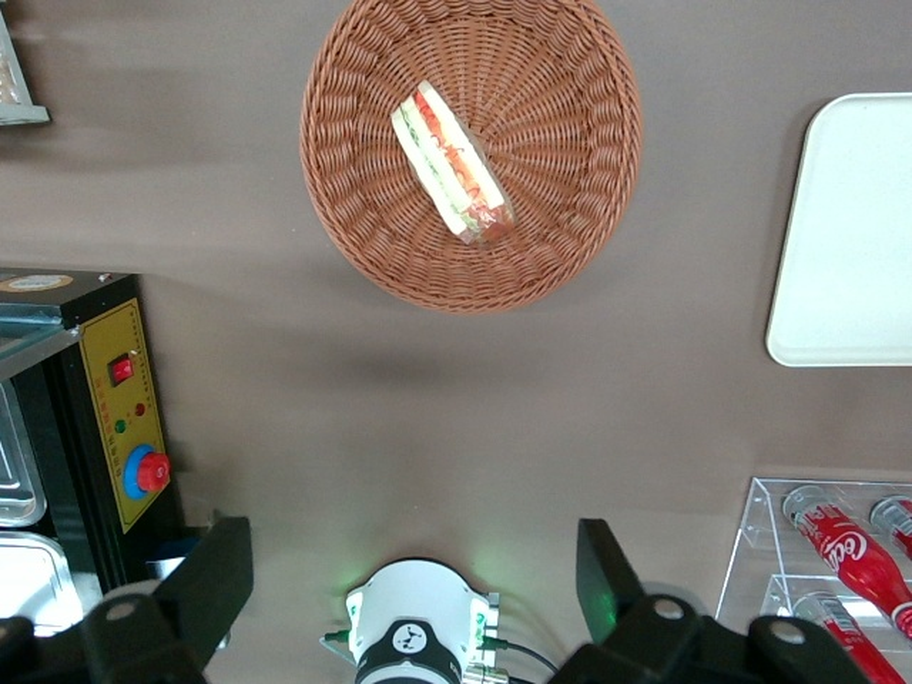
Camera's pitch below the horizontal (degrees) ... 69 degrees
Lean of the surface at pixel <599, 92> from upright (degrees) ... 25 degrees
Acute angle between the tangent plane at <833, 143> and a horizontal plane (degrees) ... 2 degrees
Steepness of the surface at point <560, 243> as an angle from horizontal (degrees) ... 57 degrees
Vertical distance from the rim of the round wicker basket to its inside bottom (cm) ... 4.4 centimeters
